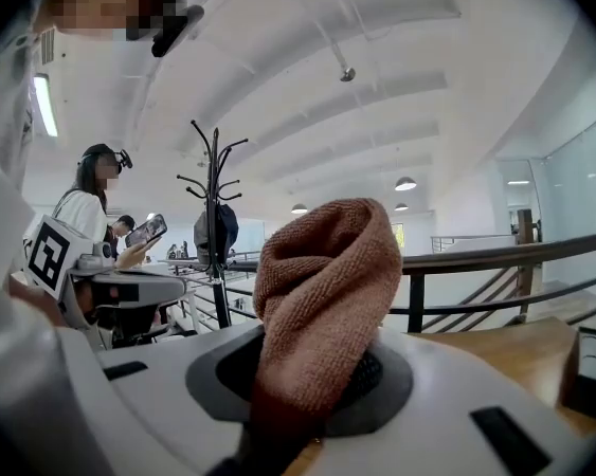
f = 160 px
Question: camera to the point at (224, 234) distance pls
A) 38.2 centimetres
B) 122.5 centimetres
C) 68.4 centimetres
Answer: C

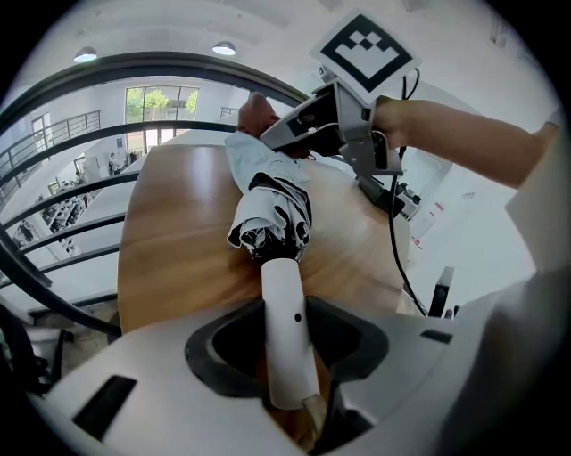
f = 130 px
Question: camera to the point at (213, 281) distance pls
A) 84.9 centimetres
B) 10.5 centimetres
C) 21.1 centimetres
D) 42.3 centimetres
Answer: B

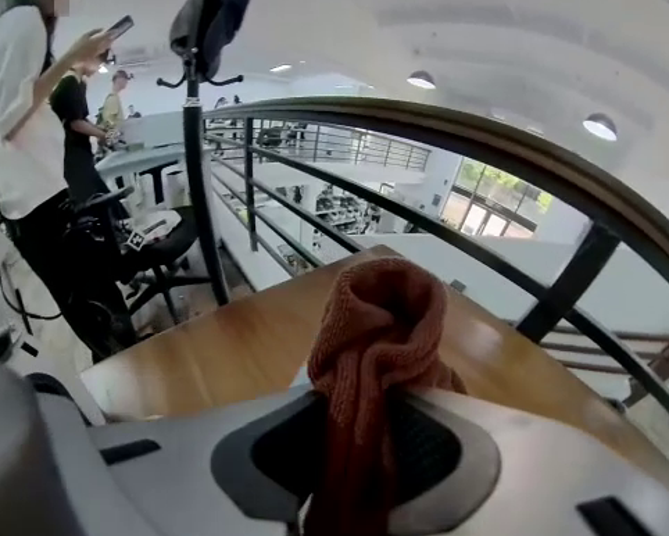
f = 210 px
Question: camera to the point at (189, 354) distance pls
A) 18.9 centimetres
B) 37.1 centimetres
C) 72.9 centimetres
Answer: A

